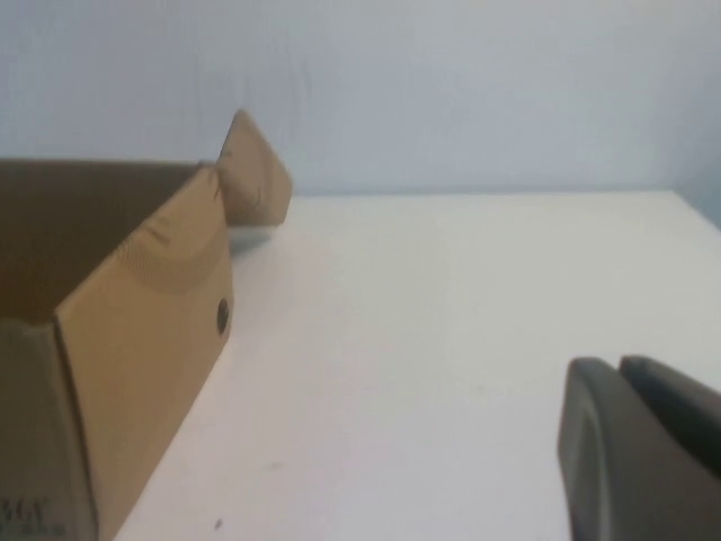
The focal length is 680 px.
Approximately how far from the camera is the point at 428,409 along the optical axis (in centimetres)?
41.1

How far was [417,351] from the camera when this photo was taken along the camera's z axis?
0.467 metres

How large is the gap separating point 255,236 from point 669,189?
0.455 m

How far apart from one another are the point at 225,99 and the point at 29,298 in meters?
0.318

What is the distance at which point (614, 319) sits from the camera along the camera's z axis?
1.627ft

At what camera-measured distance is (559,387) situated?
42.7cm

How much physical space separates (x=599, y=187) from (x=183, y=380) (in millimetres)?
541

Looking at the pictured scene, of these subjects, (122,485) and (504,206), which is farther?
(504,206)

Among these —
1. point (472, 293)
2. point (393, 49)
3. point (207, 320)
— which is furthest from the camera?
point (393, 49)

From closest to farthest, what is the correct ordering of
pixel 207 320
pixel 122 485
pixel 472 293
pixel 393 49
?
pixel 122 485 → pixel 207 320 → pixel 472 293 → pixel 393 49

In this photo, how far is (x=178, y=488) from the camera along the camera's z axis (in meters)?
0.361

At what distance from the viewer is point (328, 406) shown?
0.417 metres

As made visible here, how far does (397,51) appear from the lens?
2.284 ft

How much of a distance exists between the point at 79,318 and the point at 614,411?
0.232 m

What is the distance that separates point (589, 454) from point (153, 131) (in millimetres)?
724

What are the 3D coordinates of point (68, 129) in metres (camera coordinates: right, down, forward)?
(-0.313, -0.166, 0.758)

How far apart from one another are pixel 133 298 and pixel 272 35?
1.492 feet

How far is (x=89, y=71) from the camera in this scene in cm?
72.5

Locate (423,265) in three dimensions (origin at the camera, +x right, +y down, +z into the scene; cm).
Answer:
(6.3, -1.1, 58.8)

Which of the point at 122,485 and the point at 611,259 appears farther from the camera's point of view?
the point at 611,259

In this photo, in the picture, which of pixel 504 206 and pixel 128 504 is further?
pixel 504 206

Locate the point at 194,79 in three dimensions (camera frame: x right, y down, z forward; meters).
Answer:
(-0.166, -0.211, 0.723)

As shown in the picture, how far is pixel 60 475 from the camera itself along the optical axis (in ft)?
0.988
